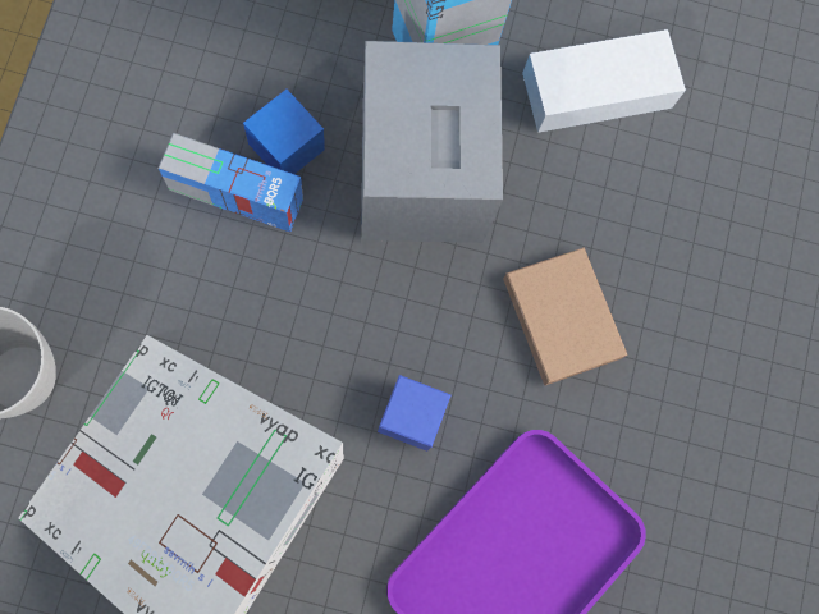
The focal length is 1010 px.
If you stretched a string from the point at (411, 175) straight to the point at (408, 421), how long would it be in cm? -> 12.2 cm
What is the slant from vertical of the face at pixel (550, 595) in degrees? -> 90°
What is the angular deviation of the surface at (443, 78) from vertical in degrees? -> 90°
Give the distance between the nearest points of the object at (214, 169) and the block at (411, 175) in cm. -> 3.2 cm
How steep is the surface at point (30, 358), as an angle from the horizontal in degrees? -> 0°
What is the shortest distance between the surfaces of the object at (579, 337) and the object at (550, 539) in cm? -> 2.5 cm
